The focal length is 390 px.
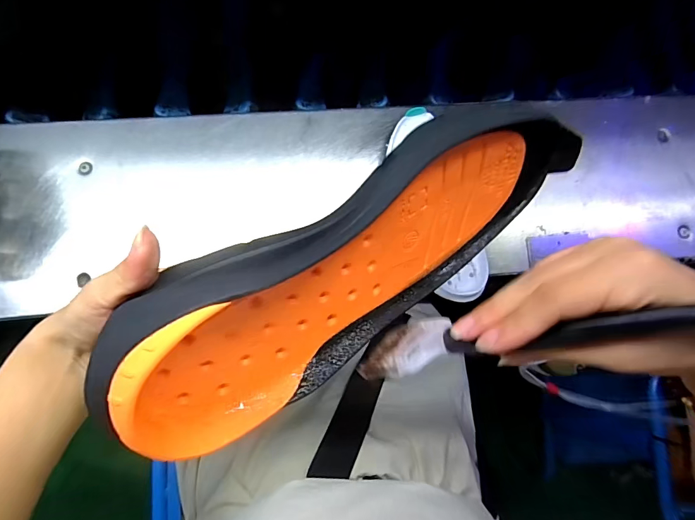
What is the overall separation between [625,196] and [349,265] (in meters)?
0.474

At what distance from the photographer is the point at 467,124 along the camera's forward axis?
23.2 cm

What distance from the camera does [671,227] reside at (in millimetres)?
528

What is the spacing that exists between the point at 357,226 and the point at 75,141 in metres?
0.448

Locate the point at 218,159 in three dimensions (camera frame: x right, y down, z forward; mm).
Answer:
(-162, -125, 493)

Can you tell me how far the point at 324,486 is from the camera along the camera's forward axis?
0.825ft

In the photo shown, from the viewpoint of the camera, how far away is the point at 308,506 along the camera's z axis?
0.745 feet

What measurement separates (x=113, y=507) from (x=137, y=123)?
3.647 ft

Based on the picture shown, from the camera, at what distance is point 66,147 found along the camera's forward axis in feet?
1.572

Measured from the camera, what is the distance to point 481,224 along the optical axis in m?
0.300

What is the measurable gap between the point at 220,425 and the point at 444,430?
8.82 inches

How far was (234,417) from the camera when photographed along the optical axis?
0.738 feet

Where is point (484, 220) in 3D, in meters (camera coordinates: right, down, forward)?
(0.104, -0.030, 0.299)

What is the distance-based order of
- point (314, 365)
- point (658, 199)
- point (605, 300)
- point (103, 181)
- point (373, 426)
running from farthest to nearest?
point (658, 199) → point (103, 181) → point (373, 426) → point (314, 365) → point (605, 300)

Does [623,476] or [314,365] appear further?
[623,476]

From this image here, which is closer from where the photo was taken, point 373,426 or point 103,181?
point 373,426

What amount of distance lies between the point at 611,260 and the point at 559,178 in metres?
0.411

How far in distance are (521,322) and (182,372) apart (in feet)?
0.558

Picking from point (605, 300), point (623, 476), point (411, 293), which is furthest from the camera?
point (623, 476)

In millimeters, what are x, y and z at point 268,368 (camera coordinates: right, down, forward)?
(-47, 65, 237)

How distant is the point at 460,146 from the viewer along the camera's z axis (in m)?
0.238

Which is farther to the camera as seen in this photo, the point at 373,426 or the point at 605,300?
the point at 373,426

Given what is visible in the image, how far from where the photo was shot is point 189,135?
0.491 m
